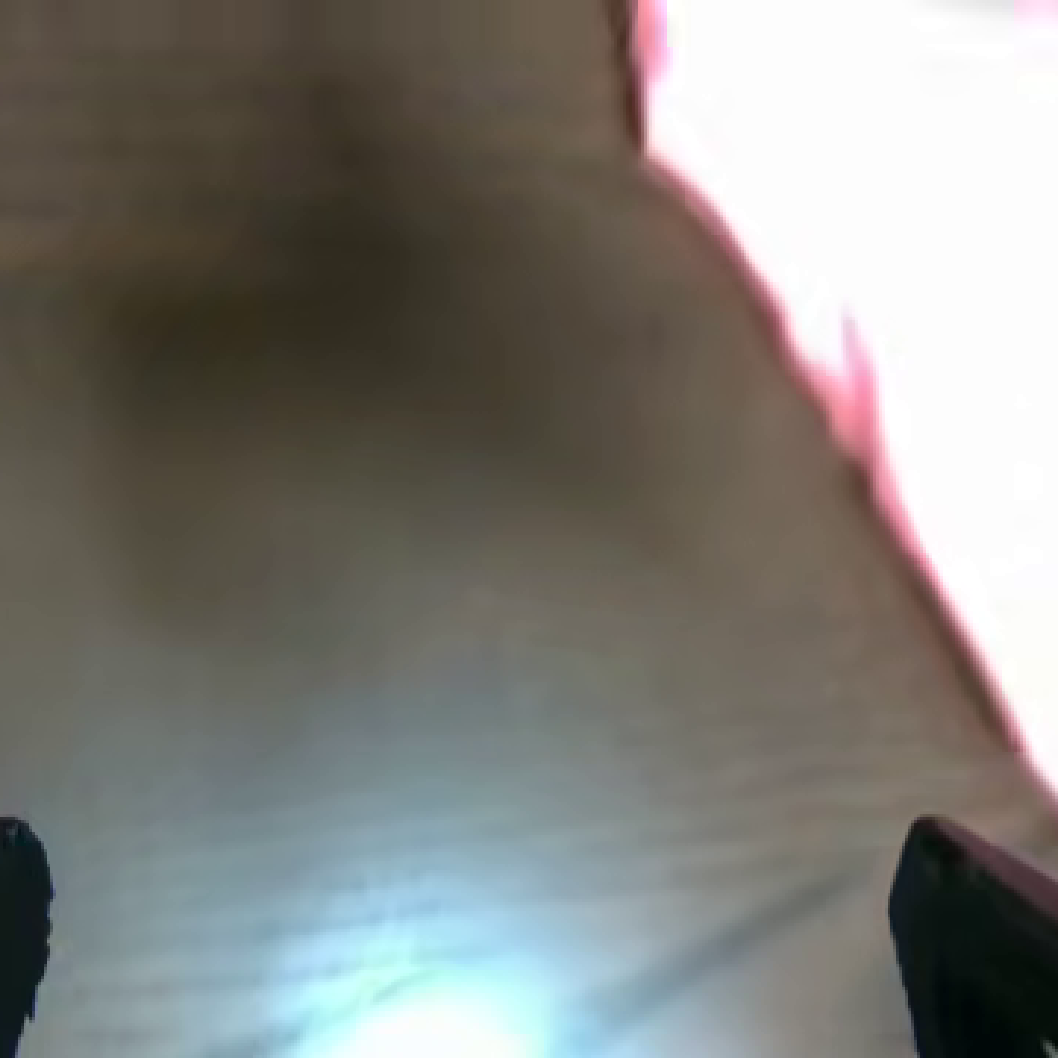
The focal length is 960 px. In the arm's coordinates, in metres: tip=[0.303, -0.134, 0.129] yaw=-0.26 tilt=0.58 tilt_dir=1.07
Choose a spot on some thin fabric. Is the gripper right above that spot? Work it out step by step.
Thin fabric: at (1047, 201)
Going straight down, the gripper lands at: (364, 732)
Offset right in the image ~ 0.188 m
Offset up in the image ~ 0.145 m
Image right, in the arm's axes = (cos(yaw), sin(yaw)) = (cos(-0.26), sin(-0.26)) = (0.966, -0.257)
Image up, in the arm's axes = (-sin(yaw), cos(yaw)) = (0.257, 0.966)
Move = offset right * image right + offset up * image up = 0.188 * (0.966, -0.257) + 0.145 * (0.257, 0.966) = (0.219, 0.092) m
Goal = tip + move = (0.303, -0.134) + (0.219, 0.092) = (0.522, -0.042) m
Length of the move = sqrt(0.219**2 + 0.092**2) = 0.238 m
Lined up (within 0.02 m)? 0.238 >= 0.02, so no
